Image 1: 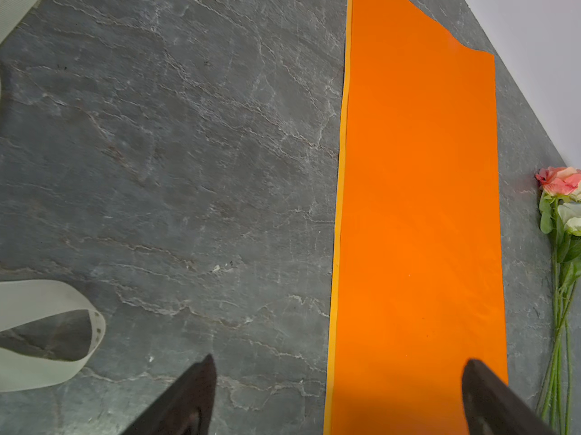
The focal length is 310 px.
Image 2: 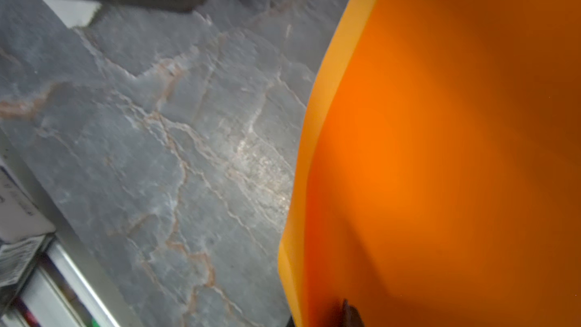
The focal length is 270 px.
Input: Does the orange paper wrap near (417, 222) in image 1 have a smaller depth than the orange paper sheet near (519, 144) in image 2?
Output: no
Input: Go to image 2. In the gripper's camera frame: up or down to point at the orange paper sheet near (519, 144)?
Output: up
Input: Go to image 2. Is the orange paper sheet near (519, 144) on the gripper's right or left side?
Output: right
